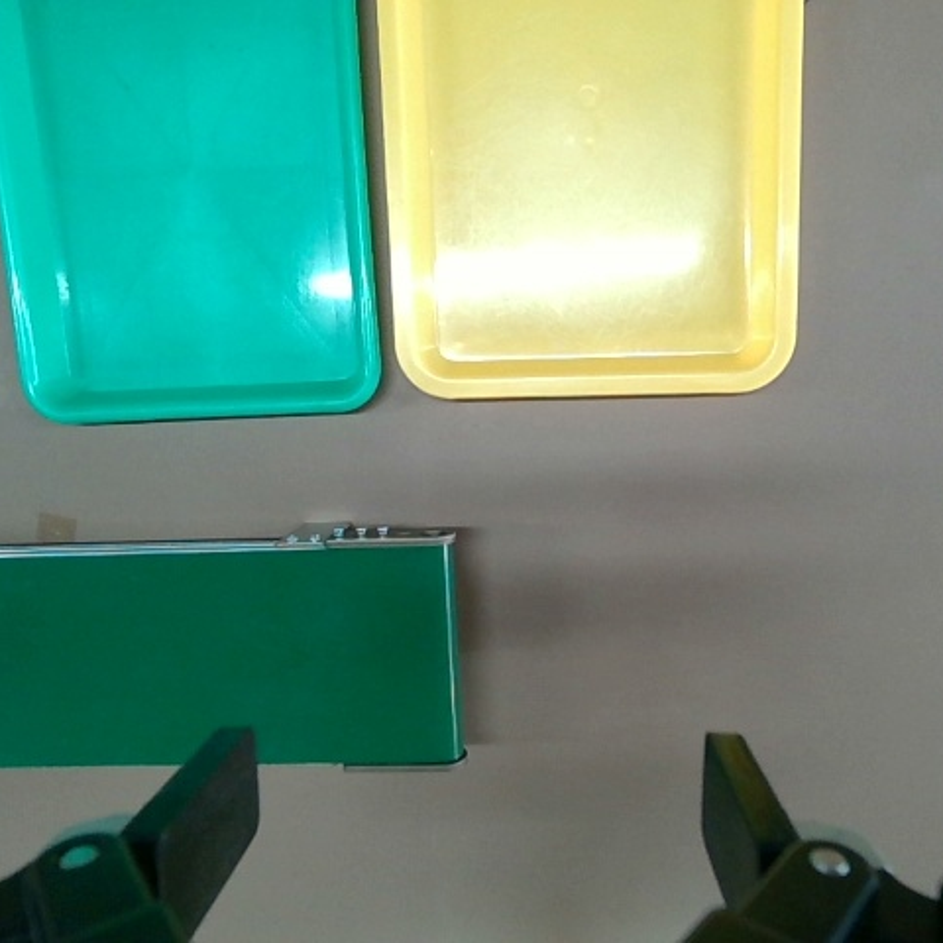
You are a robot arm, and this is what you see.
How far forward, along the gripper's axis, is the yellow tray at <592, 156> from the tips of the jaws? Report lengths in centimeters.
About 37.4 cm.
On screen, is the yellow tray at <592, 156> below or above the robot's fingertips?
The yellow tray at <592, 156> appears above the robot's fingertips in the image.
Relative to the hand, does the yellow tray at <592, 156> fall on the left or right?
The yellow tray at <592, 156>? right.
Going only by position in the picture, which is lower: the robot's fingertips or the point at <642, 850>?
The point at <642, 850> is lower in the picture.
